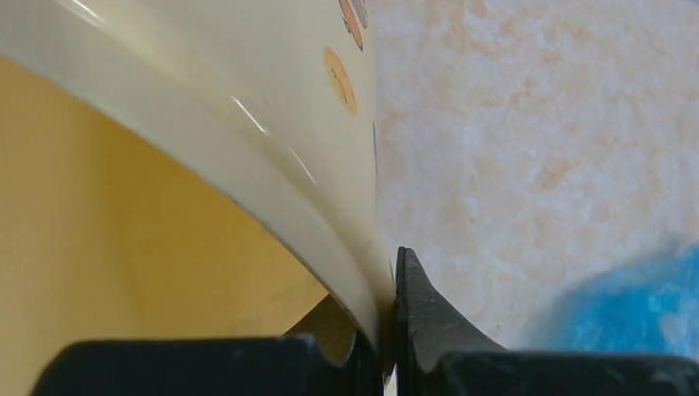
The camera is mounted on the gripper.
Would you say the spot at column 499, row 127 sits under 20 cm away from the camera? Return JSON. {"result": false}
The spot at column 72, row 178 is how far from the spot at column 227, row 279, in centimetres? Return JSON. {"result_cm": 7.0}
If I'm looking through this camera, how far away is the spot at column 475, row 302, in centimetres? Return JSON. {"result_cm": 42.8}
Estimate depth: the spot at column 459, row 303. Use centimetres. Return JSON. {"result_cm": 42.2}
